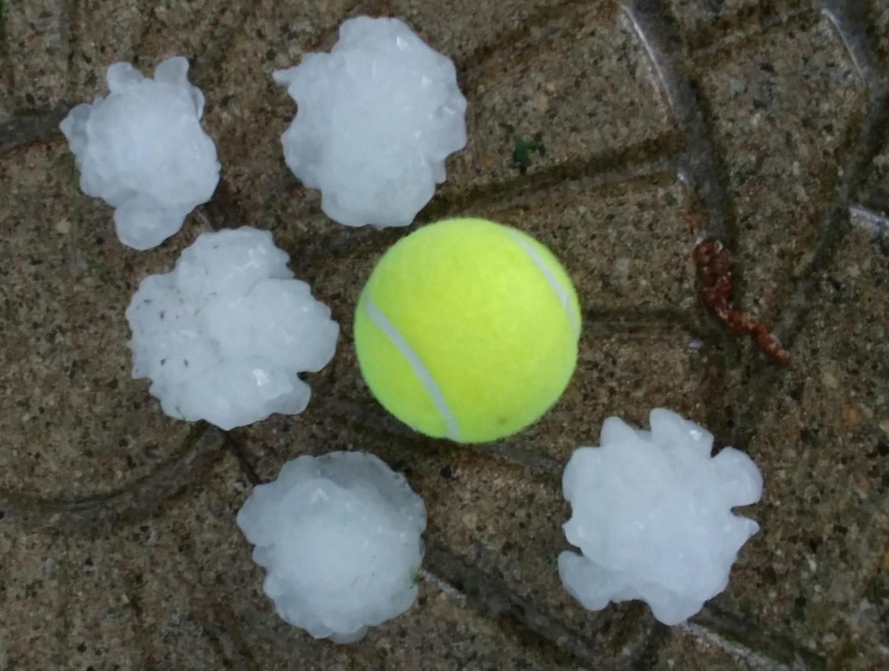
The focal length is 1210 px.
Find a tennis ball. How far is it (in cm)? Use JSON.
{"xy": [467, 331], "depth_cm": 33.2}
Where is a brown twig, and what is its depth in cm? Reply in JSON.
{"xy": [722, 294], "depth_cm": 39.4}
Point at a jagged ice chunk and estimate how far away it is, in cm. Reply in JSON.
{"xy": [656, 516], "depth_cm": 37.4}
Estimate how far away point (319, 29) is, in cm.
40.2
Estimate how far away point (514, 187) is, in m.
0.402
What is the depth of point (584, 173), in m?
0.399
